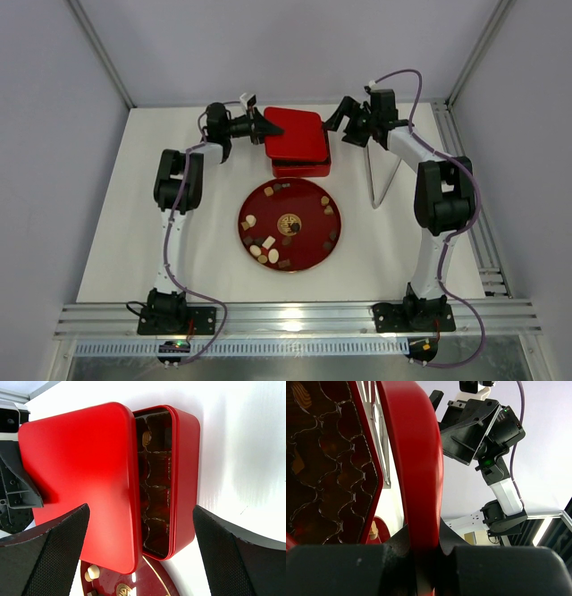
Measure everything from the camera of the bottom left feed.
Operator: you're the gripper. is the dark brown moulded tray seen at [156, 488] less than 4 cm from your fingertips? Reply YES or NO.
Robot: NO
